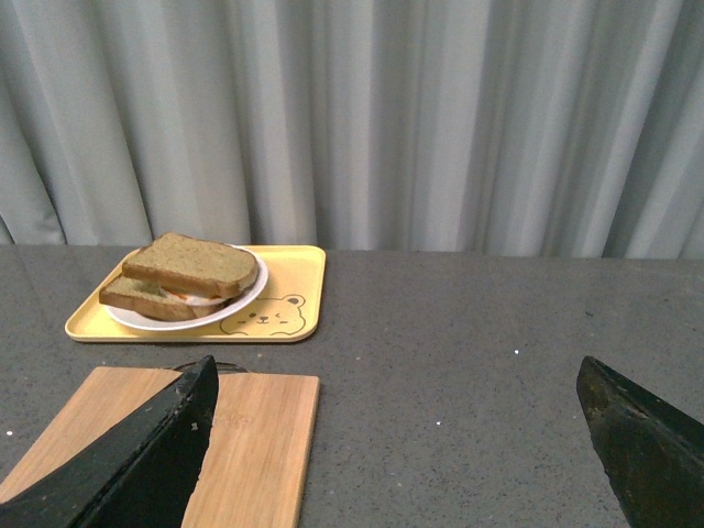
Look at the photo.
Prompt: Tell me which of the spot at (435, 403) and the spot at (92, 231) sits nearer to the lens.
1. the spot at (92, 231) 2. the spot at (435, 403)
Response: 2. the spot at (435, 403)

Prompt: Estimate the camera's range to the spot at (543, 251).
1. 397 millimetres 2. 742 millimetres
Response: 2. 742 millimetres

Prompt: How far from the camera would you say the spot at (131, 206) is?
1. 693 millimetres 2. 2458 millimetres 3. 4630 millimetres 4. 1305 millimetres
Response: 1. 693 millimetres

